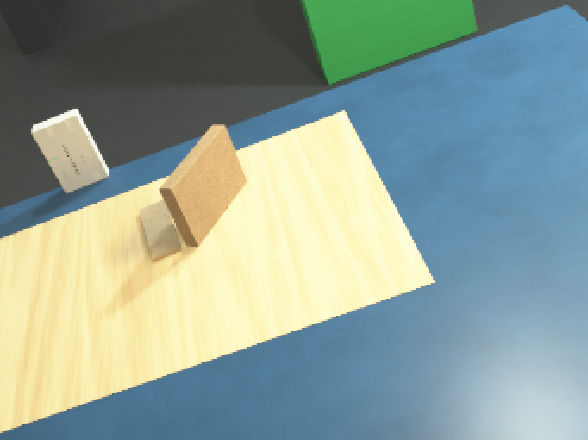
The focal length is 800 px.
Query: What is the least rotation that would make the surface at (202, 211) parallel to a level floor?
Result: 90°
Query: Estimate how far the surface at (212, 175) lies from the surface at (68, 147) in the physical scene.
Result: 21.2cm
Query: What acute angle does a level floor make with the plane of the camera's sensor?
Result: 56°
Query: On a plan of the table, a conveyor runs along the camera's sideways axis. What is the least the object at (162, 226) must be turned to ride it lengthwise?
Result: 73°
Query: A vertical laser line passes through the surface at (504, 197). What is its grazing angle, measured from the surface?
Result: 90°
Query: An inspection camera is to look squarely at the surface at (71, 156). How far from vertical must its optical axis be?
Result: 90°
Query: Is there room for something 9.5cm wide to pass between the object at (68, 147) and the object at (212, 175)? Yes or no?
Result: Yes
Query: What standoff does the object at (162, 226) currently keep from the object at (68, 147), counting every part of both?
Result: 10.7cm
